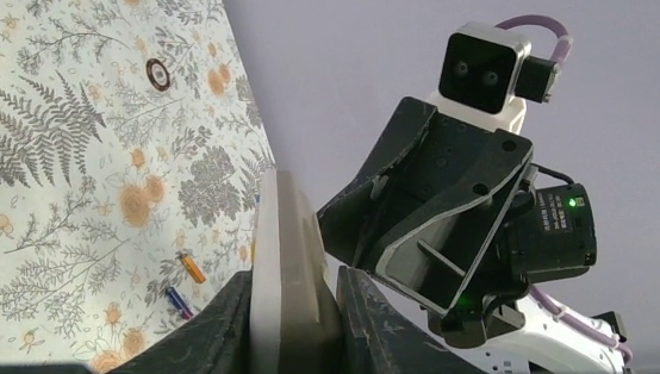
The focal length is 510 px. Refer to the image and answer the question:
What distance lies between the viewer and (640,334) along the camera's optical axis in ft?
2.678

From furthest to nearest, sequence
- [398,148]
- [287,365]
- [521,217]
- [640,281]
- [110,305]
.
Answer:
[640,281], [110,305], [521,217], [398,148], [287,365]

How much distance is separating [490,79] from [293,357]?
23.5 cm

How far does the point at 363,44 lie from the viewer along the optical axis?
81.7cm

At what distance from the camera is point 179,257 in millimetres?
578

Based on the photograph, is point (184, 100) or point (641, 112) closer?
point (184, 100)

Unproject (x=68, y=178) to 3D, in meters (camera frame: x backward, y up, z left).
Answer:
(-0.457, 0.008, 0.238)

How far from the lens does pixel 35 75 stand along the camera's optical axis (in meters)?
0.449

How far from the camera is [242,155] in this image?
0.773m

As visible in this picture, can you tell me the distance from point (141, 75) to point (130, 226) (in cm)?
18.6

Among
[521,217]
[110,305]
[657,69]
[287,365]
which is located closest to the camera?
[287,365]

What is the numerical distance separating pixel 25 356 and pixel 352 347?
1.244 ft

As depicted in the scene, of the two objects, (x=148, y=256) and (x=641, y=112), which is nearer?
(x=148, y=256)

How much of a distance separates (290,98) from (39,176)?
0.501m

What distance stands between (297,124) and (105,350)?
525mm

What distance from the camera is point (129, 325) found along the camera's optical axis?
1.578 ft

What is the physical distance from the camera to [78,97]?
491 millimetres

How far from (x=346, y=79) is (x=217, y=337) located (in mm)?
776

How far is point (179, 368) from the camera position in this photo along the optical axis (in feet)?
0.244

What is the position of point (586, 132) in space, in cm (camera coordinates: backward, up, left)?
(-76.2, 7.8, -37.4)

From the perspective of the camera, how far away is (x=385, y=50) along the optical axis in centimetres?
81.0

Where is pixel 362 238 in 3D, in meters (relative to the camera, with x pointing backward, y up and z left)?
(-0.254, -0.026, -0.016)

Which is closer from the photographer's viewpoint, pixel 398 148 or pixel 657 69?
pixel 398 148
